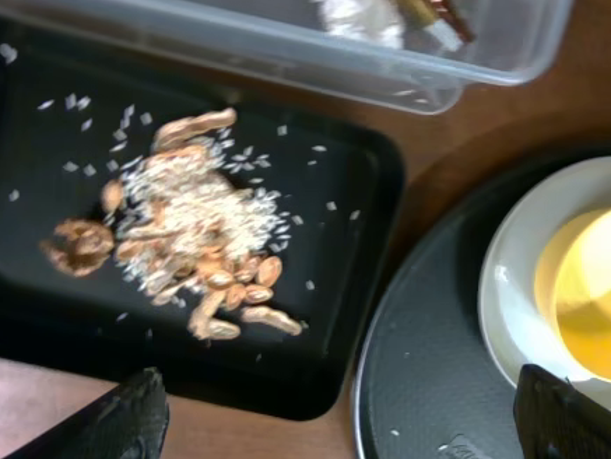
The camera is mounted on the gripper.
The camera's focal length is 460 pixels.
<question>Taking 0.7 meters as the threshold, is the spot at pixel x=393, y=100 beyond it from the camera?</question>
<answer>No</answer>
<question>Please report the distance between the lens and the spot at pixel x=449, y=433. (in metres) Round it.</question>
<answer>The spot at pixel x=449, y=433 is at a depth of 0.33 meters.</answer>
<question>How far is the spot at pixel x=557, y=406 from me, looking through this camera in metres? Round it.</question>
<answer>The distance from the camera to the spot at pixel x=557, y=406 is 0.07 meters.</answer>
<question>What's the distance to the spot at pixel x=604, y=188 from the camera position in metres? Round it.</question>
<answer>The spot at pixel x=604, y=188 has a depth from the camera of 0.30 meters.</answer>
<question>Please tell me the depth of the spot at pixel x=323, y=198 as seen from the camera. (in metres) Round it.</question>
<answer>From the viewpoint of this photo, the spot at pixel x=323, y=198 is 0.31 meters away.</answer>
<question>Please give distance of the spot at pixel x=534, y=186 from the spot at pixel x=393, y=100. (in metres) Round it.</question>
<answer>The Euclidean distance from the spot at pixel x=534, y=186 to the spot at pixel x=393, y=100 measures 0.12 meters.</answer>
